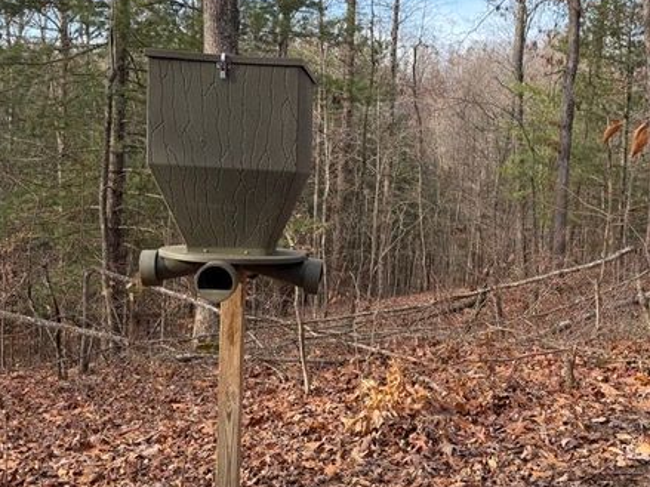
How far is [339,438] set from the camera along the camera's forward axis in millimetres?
5405

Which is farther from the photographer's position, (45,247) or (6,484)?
(45,247)

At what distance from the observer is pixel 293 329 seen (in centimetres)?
860

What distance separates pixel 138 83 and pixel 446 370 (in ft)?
19.1

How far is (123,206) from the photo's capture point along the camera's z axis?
403 inches

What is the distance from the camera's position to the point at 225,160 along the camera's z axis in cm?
360

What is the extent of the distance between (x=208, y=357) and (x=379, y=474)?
405 cm

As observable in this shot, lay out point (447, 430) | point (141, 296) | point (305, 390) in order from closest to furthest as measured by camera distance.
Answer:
point (447, 430)
point (305, 390)
point (141, 296)

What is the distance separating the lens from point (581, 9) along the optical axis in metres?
15.8

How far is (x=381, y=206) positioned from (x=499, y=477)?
1781cm

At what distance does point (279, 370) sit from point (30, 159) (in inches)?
175

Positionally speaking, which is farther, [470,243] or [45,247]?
[470,243]

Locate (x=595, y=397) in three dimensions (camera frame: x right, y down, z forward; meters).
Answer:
(2.15, 1.22, 5.64)

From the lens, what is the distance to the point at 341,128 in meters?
17.7

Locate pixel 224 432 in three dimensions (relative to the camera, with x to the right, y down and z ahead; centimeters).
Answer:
(-56, 108, 428)

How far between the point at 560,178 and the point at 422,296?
4.45 metres

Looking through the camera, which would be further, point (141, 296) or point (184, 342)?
point (141, 296)

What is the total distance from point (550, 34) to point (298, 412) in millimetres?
14717

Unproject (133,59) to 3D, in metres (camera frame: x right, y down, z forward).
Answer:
(-2.42, -2.36, 10.03)

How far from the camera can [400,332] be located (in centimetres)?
829

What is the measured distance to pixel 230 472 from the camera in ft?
14.4

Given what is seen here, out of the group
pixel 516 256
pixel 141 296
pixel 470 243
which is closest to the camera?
pixel 141 296

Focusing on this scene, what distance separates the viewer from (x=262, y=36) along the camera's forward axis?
37.5 ft
